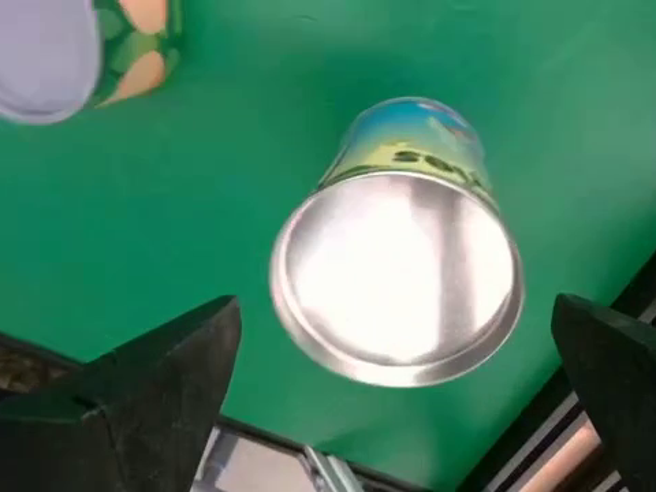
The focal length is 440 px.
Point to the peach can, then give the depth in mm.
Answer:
[26,56], 175 mm

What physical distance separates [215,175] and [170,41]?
75 millimetres

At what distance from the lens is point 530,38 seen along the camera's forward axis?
0.185 m

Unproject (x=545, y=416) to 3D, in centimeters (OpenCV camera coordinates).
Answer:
(13.8, 10.8, 27.2)

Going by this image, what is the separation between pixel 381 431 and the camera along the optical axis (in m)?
0.338

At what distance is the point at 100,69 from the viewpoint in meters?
0.170

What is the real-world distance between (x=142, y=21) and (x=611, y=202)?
227mm

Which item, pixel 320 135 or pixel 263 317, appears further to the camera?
pixel 263 317

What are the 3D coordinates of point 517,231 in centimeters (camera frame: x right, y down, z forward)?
(10.1, -0.8, 23.1)

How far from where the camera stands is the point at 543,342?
0.855ft

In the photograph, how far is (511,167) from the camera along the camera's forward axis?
0.215 metres

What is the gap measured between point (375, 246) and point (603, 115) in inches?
5.17

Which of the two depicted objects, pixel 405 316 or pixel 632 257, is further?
pixel 632 257

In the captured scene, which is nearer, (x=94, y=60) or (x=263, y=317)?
(x=94, y=60)

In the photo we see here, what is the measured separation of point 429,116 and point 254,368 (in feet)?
0.768

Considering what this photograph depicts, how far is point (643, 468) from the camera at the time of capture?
7.4cm

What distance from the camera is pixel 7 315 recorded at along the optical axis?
388mm

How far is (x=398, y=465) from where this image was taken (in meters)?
0.354
